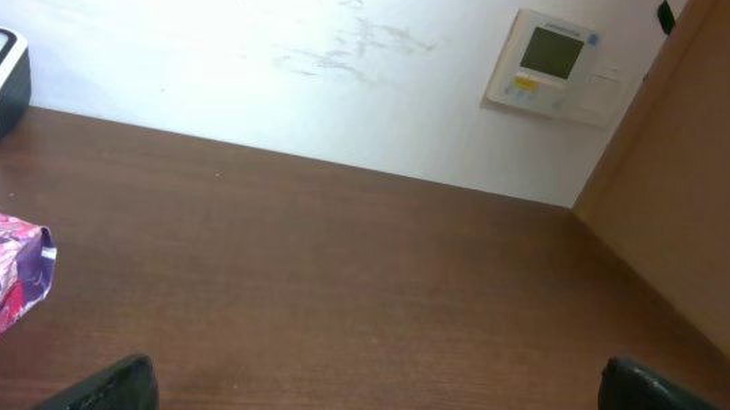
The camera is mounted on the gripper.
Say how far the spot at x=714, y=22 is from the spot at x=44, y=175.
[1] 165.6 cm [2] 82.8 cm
2
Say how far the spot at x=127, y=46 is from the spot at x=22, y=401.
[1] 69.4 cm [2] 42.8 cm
2
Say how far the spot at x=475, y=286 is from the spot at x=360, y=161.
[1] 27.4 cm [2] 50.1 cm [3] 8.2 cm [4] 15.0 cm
1
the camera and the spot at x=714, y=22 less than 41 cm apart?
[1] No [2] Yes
1
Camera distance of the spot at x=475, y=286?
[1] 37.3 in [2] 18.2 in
2
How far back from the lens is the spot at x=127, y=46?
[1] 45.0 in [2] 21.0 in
2
